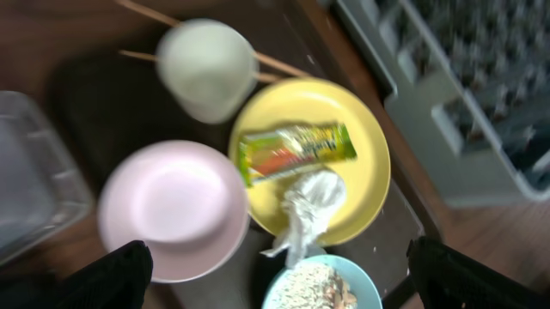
In a straight line, is the light blue bowl seen at (354, 275) within 10 centimeters of where the gripper's fingertips are?
=> no
Is the yellow plate seen at (312, 101) close enough for the gripper's fingertips, given they can travel 40 centimeters at most?
=> yes
